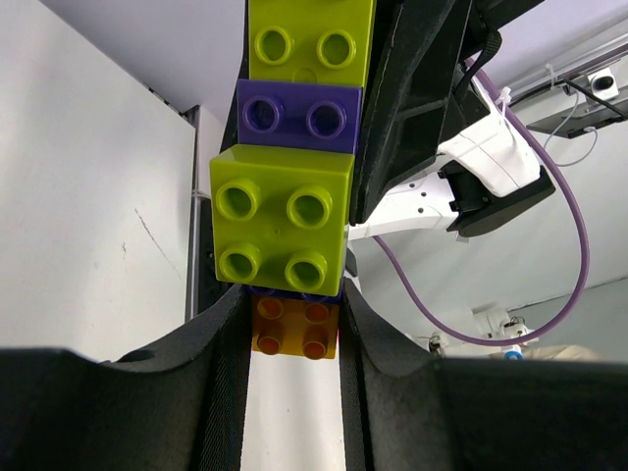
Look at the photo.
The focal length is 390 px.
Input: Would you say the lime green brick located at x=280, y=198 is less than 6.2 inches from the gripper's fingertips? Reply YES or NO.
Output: YES.
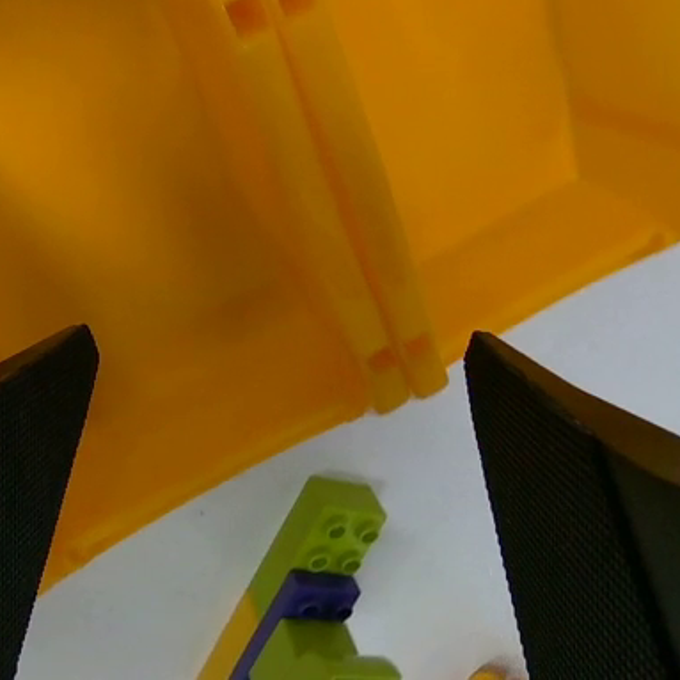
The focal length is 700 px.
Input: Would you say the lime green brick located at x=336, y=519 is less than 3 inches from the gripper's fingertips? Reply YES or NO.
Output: NO.
